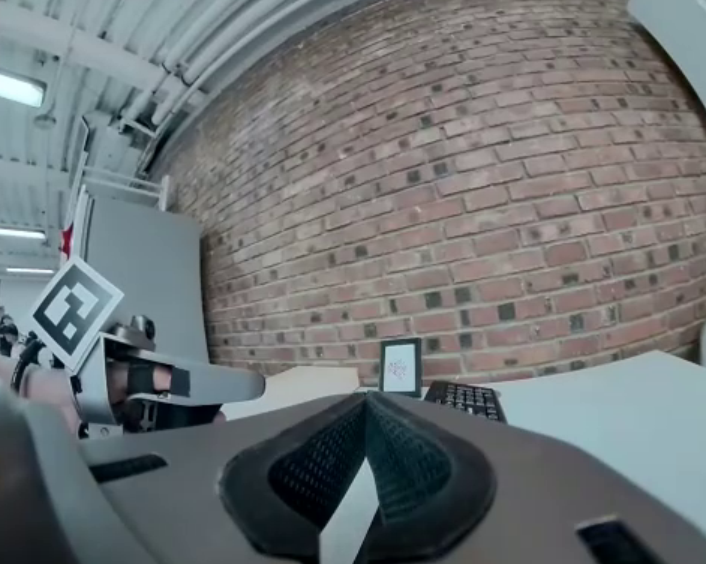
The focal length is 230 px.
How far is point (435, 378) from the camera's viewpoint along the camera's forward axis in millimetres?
565

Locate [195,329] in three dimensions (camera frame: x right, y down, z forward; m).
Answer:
(-0.723, 0.215, 0.919)

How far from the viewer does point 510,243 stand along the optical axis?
0.491 metres

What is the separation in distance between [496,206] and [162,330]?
1282mm

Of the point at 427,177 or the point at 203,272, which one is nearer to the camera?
the point at 427,177

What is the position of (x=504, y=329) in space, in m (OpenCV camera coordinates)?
(0.378, 0.119, 0.492)

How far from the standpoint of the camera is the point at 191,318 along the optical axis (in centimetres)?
91.1

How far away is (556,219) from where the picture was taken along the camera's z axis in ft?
1.425

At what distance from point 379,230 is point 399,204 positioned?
0.307 feet

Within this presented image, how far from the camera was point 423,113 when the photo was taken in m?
0.594

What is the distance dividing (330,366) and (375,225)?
0.472m

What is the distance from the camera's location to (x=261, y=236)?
2.888ft

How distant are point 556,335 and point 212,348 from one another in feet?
4.556

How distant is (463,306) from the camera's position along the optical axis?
1.776 feet

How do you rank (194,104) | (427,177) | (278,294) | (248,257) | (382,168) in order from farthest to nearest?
(194,104) → (248,257) → (278,294) → (382,168) → (427,177)

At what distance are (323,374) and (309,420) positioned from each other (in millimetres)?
631

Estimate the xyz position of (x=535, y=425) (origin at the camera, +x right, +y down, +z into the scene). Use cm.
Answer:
(31.6, 25.2, 28.5)

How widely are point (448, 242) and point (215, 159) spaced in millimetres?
1331

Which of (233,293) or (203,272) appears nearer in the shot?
(233,293)

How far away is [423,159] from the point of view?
0.595 metres

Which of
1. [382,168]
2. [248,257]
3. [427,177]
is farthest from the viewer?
[248,257]

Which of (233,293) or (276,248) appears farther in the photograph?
(233,293)

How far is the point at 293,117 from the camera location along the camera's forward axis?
2.761 ft
